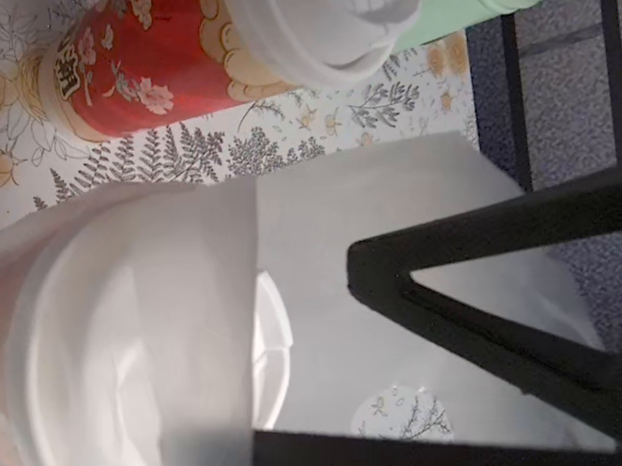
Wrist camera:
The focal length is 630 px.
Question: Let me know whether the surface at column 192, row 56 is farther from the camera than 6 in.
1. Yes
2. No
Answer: 1

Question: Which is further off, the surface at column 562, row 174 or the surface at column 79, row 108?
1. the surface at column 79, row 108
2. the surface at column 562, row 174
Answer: 2

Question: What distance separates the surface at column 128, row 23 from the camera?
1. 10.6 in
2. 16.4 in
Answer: 1

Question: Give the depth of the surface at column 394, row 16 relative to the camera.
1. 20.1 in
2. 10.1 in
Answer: 2

